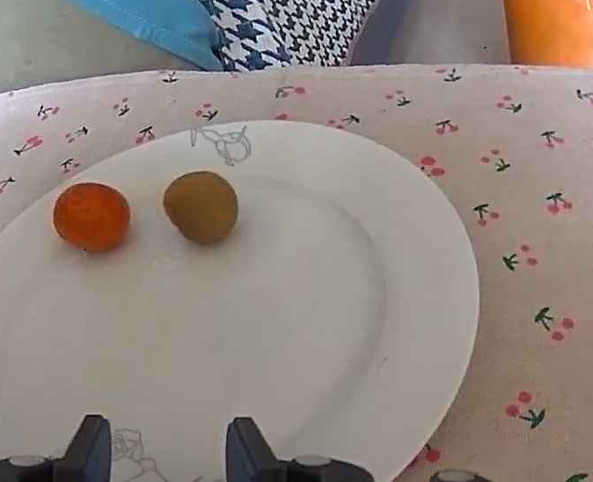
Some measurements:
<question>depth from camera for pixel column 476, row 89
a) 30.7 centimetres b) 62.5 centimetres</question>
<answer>a</answer>
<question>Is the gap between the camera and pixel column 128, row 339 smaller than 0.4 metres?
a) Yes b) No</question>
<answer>a</answer>
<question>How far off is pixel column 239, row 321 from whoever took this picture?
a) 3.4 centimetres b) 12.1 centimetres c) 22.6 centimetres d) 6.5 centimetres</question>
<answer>c</answer>
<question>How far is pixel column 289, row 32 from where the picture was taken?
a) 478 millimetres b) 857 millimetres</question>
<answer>a</answer>
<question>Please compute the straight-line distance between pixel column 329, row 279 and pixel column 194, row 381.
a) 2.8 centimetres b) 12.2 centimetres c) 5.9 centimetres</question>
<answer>c</answer>
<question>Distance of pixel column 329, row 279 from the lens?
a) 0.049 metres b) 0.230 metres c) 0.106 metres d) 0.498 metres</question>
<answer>b</answer>
